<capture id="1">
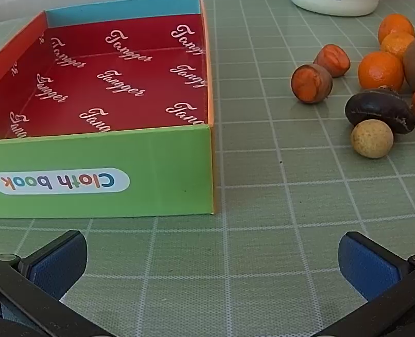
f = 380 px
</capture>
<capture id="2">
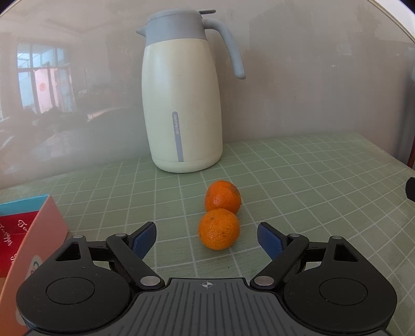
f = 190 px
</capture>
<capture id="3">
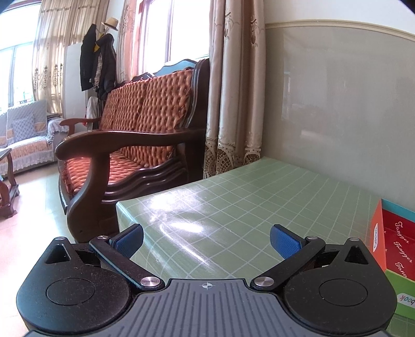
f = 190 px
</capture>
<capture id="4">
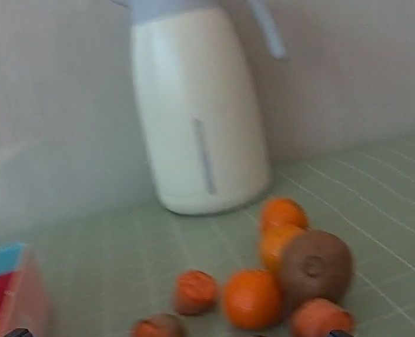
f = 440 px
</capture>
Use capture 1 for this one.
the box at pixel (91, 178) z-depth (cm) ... 18.4
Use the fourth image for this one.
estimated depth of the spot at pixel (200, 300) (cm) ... 28.4
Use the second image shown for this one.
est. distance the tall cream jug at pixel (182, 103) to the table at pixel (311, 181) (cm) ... 22.3
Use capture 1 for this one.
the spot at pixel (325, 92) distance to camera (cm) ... 27.8
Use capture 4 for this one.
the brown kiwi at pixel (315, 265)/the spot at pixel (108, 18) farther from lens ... spot at pixel (108, 18)
